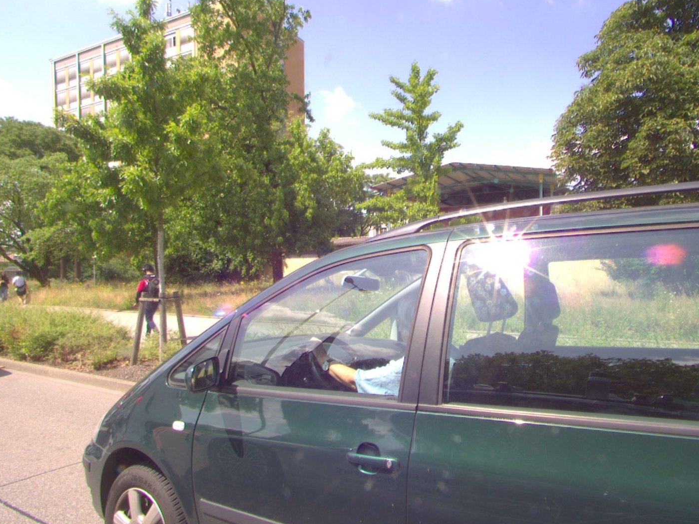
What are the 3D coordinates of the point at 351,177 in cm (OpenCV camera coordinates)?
(12, -293, 1787)

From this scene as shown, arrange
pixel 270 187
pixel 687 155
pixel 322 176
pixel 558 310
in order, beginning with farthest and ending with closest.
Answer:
pixel 270 187, pixel 322 176, pixel 687 155, pixel 558 310

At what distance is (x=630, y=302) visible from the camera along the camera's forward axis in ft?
4.24

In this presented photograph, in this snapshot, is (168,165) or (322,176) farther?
(322,176)

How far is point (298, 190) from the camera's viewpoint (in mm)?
19446

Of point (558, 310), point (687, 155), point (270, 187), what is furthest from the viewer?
point (270, 187)

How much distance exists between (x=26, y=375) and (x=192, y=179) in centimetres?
417

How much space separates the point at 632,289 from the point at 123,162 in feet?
26.1

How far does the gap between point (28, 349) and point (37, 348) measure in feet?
0.68

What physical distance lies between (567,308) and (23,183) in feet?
109

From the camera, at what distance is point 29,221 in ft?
110

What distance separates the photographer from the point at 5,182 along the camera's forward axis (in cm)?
2816

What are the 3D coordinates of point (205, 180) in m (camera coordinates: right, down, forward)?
(-2.49, -1.35, 8.68)

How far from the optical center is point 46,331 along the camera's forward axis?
9.42m

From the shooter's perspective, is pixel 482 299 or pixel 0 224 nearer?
pixel 482 299

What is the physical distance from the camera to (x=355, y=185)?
17.8 metres

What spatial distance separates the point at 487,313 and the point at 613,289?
1.35 ft

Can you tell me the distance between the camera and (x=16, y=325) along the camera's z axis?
33.0 feet

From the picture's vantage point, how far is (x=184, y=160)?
7.36 metres

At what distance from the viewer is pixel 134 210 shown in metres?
7.88

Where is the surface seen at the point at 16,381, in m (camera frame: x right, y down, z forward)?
(-5.18, 1.79, 7.83)

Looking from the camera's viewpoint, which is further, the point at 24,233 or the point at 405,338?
the point at 24,233

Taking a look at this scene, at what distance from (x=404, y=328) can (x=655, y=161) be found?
12724 millimetres
